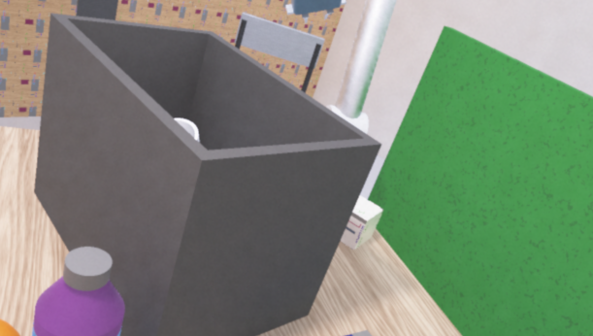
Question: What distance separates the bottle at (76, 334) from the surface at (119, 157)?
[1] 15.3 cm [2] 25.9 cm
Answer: [1] 15.3 cm

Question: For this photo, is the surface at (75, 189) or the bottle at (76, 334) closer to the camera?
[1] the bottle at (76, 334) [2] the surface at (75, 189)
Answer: [1] the bottle at (76, 334)

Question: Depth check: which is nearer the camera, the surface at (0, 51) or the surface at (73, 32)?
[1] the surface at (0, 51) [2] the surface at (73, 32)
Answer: [2] the surface at (73, 32)

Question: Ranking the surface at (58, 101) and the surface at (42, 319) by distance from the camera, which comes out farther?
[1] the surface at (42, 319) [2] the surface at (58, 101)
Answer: [2] the surface at (58, 101)

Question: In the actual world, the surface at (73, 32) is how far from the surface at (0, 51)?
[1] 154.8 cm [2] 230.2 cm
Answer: [2] 230.2 cm

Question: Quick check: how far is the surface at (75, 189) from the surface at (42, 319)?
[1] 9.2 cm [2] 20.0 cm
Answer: [2] 20.0 cm

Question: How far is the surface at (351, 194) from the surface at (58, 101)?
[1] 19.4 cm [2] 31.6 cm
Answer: [2] 31.6 cm

